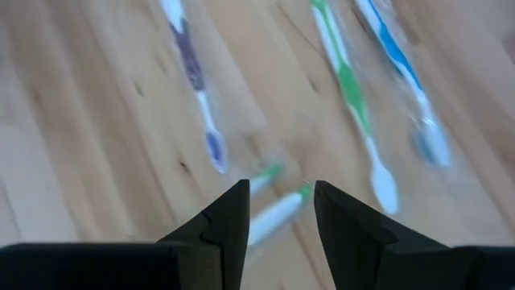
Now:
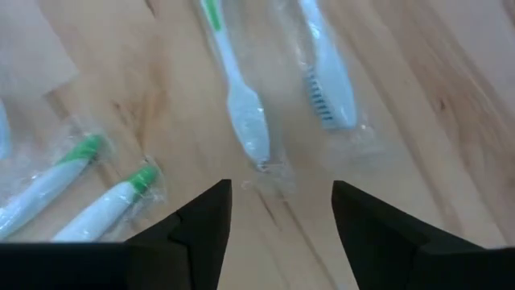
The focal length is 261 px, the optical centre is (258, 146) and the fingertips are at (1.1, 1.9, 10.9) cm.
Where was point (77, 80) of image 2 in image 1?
[266, 129]
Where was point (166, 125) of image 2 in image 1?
[320, 159]
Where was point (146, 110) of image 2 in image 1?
[306, 149]
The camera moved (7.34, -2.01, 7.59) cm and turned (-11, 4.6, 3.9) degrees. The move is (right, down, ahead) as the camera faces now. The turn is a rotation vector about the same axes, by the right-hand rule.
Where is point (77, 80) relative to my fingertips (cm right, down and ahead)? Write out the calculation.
Same point in image 1: (266, 129)
Lens distortion: small
With the camera's turn undone = (266, 129) rotated by (11, -4.6, -3.9) degrees = (242, 78)
Parallax in x = 242 − 77 = 165 px
Pixels from centre = 242 − 258 = -16 px
Depth = (focal length × move right − pixels from centre × move ahead) / parallax = (261 × 7.34 − (-16) × 7.59) / 165 = (1915.74 − (-121.44)) / 165 = 2037.18 / 165 = 12.3 cm
Right of the camera = (x − centre x) × depth / focal length = (77 − 258) × 12.3 / 261 = -8.5 cm
Down from the camera = (y − centre y) × depth / focal length = (80 − 146) × 12.3 / 261 = -3.1 cm
Offset = (right, down, depth) − fingertips = (-8.5, -3.1, 12.3) − (1.1, 1.9, 10.9) = (-9.6, -5.0, 1.4) cm
Between the fingers? no
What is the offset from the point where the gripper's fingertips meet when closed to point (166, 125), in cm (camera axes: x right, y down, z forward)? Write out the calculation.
Same point in image 1: (320, 159)
Lens distortion: small
With the camera's turn undone = (320, 159) rotated by (11, -4.6, -3.9) degrees = (298, 105)
Parallax in x = 298 − 166 = 132 px
Pixels from centre = 298 − 258 = 40 px
Depth = (focal length × move right − pixels from centre × move ahead) / parallax = (261 × 7.34 − 40 × 7.59) / 132 = (1915.74 − 303.6) / 132 = 1612.14 / 132 = 12.2 cm
Right of the camera = (x − centre x) × depth / focal length = (166 − 258) × 12.2 / 261 = -4.3 cm
Down from the camera = (y − centre y) × depth / focal length = (125 − 146) × 12.2 / 261 = -1.0 cm
Offset = (right, down, depth) − fingertips = (-4.3, -1.0, 12.2) − (1.1, 1.9, 10.9) = (-5.4, -2.9, 1.3) cm
Between the fingers? no
